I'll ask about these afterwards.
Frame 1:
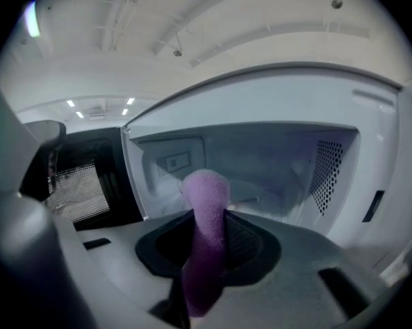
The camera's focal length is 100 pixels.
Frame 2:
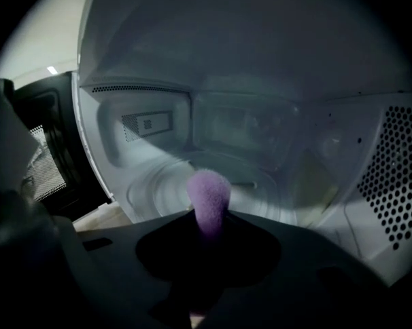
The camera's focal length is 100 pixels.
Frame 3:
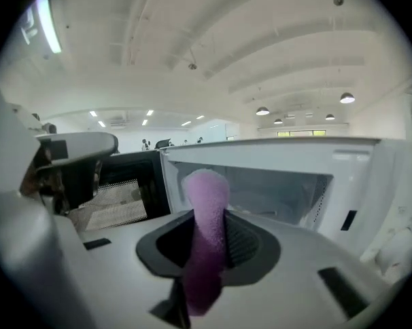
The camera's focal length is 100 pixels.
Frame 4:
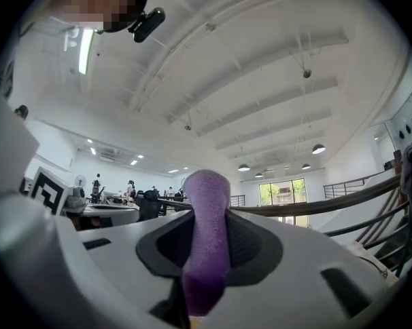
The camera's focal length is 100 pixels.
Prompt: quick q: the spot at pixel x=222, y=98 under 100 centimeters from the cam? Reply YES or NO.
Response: NO.

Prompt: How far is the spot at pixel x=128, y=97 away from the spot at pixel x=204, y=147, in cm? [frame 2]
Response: 24

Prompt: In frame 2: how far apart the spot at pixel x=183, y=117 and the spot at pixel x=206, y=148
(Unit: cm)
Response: 12

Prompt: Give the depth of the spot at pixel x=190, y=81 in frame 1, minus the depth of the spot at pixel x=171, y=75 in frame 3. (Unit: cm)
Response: 70

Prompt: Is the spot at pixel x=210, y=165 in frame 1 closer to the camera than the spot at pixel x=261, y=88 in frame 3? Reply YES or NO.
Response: YES.

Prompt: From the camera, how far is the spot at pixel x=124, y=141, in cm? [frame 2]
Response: 17

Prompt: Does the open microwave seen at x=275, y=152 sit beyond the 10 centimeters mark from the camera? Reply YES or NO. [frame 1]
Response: YES.

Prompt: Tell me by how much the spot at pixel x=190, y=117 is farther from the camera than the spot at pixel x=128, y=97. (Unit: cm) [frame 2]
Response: 16

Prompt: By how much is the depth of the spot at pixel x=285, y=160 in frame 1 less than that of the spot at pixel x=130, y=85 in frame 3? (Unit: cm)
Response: 191

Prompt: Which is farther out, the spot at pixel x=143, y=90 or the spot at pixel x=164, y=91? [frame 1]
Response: spot at pixel x=164, y=91

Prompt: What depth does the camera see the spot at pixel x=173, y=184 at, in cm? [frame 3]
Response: 28

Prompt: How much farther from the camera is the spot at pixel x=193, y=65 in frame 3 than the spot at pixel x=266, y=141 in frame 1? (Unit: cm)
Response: 153

